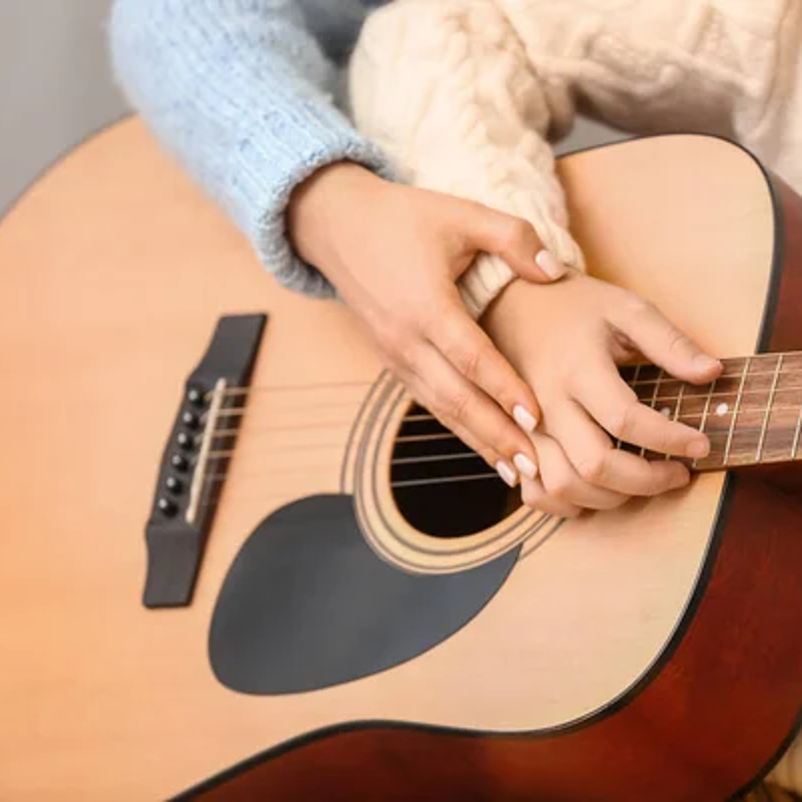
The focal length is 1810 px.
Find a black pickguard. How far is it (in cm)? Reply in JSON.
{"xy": [333, 604], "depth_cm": 98.6}
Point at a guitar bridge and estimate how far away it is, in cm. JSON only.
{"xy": [197, 462], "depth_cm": 105.0}
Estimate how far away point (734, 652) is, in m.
0.899
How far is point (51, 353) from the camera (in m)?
1.116
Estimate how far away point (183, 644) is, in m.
1.010
